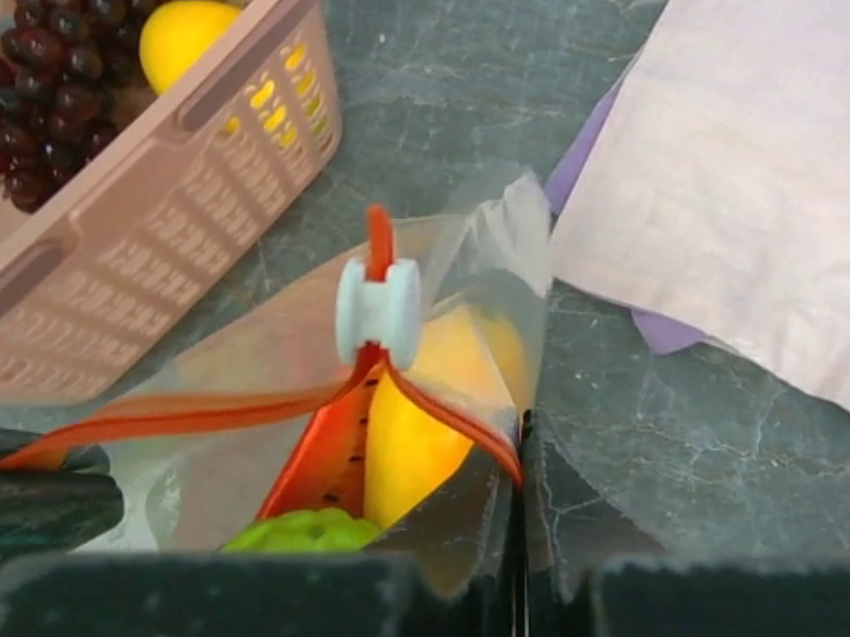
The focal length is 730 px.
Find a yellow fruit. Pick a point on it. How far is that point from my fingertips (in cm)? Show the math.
Where the fingertips would meet: pixel (519, 419), depth: about 14.9 cm
Yellow fruit: pixel (182, 30), depth: about 37.4 cm
Forward = object depth - fingertip depth = 37.4 - 14.9 = 22.5 cm
Right of the fingertips: about -17.7 cm
Down from the fingertips: about -17.5 cm
Total distance = sqrt(forward^2 + right^2 + down^2) = sqrt(22.5^2 + (-17.7)^2 + (-17.5)^2) = 33.6 cm
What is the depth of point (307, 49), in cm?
31.0
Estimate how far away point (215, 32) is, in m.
0.371
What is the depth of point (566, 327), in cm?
41.4
